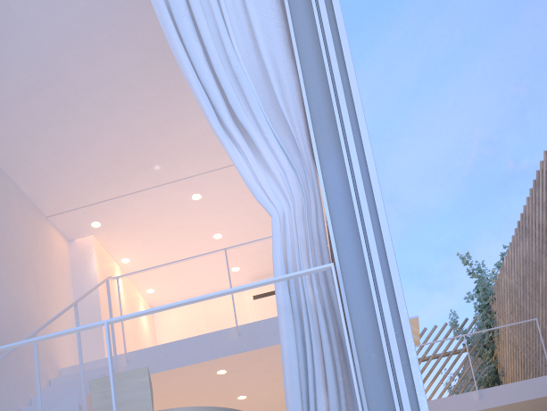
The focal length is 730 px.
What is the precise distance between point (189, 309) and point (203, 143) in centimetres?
172

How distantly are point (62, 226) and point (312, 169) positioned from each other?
9.50ft

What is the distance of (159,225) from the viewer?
503 centimetres

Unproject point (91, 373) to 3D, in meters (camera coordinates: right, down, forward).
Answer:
(-1.00, 0.88, 3.99)

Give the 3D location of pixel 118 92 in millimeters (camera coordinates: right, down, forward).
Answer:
(-772, -517, 4091)

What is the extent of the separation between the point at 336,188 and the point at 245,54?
2.18 ft

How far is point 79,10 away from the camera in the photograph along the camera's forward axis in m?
3.69

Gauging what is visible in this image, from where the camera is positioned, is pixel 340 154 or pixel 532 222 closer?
pixel 340 154

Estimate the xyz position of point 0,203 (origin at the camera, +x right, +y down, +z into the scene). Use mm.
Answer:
(-1465, 0, 4209)

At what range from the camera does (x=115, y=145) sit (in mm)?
4383

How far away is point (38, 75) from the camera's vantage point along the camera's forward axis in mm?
3931

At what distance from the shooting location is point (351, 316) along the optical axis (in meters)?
2.04

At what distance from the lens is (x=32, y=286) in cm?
424

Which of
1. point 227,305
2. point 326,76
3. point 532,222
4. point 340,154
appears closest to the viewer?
point 340,154

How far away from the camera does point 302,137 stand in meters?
2.45

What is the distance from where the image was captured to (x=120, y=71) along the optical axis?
399 cm

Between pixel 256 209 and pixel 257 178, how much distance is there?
8.70 feet

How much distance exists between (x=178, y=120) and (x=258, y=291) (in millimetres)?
1797

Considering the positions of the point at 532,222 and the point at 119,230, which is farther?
the point at 532,222

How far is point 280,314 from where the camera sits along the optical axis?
2125mm

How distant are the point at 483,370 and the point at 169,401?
446 cm

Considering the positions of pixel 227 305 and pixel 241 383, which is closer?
pixel 241 383

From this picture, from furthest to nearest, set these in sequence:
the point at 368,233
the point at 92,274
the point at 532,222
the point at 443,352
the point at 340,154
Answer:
the point at 443,352, the point at 532,222, the point at 92,274, the point at 340,154, the point at 368,233
